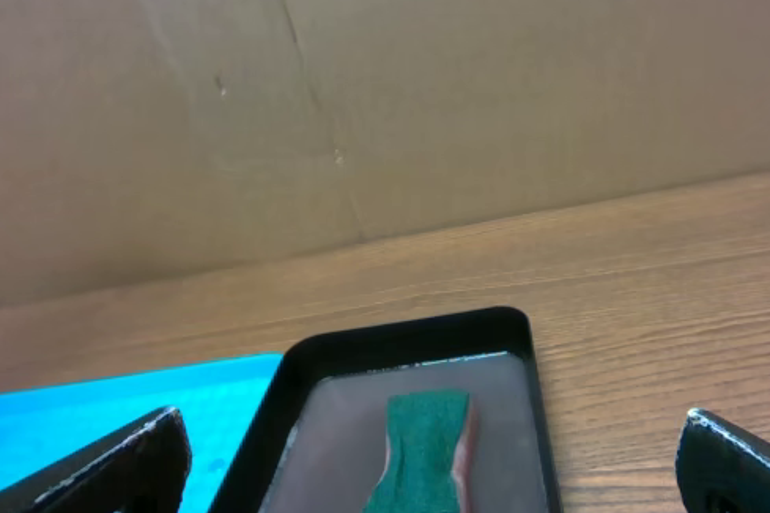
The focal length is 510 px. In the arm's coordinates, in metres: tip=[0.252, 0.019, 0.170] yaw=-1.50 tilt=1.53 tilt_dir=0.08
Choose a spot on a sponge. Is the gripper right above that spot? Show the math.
Sponge: pixel (419, 504)
Going straight down, the gripper lands: below the image
Gap right in the image ≈ -0.043 m
Gap up in the image ≈ 0.106 m
Image right, in the arm's axes = (cos(yaw), sin(yaw)) = (cos(-1.50), sin(-1.50)) = (0.071, -0.997)
Image up, in the arm's axes = (-sin(yaw), cos(yaw)) = (0.997, 0.071)
Move = gap right * image right + gap up * image up = -0.043 * (0.071, -0.997) + 0.106 * (0.997, 0.071) = (0.103, 0.050) m
Goal = tip + move = (0.252, 0.019) + (0.103, 0.050) = (0.355, 0.069) m
Length of the move = sqrt(0.103^2 + 0.050^2) = 0.114 m
Lined up (within 0.02 m)? 0.114 >= 0.02, so no
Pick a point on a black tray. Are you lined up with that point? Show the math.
Black tray: pixel (306, 468)
Going straight down, the gripper lands: below the image
Gap right in the image ≈ -0.128 m
Gap up in the image ≈ 0.165 m
Image right, in the arm's axes = (cos(yaw), sin(yaw)) = (cos(-1.50), sin(-1.50)) = (0.071, -0.997)
Image up, in the arm's axes = (-sin(yaw), cos(yaw)) = (0.997, 0.071)
Move = gap right * image right + gap up * image up = -0.128 * (0.071, -0.997) + 0.165 * (0.997, 0.071) = (0.155, 0.139) m
Goal = tip + move = (0.252, 0.019) + (0.155, 0.139) = (0.407, 0.158) m
Length of the move = sqrt(0.155^2 + 0.139^2) = 0.208 m
Lined up (within 0.02 m)? 0.208 >= 0.02, so no
